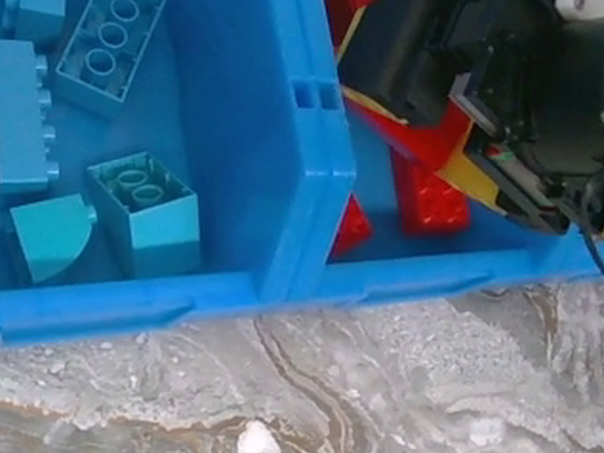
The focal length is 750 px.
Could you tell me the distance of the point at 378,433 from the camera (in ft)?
1.219

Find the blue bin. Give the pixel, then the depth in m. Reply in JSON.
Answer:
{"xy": [69, 311], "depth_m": 0.270}

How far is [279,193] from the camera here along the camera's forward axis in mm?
281

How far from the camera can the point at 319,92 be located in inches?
10.87

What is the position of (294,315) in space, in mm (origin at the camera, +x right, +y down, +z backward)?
(-4, 44, -371)

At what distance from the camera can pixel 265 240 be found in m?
0.293

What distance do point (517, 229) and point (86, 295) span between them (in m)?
0.221

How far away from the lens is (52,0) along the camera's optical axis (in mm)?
326

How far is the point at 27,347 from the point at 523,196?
213mm

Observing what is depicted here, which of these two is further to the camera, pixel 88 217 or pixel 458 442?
pixel 458 442

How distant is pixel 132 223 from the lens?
1.007 ft

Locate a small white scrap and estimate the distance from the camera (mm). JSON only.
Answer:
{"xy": [258, 442], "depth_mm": 343}

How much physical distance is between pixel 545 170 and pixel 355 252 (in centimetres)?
13.4

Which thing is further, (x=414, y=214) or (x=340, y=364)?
(x=414, y=214)

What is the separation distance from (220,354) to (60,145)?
0.397 feet

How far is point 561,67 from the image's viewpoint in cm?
25.5

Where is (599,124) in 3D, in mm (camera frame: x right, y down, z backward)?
(96, -33, -244)

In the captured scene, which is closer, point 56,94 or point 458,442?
point 56,94

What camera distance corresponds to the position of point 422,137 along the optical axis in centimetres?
35.6
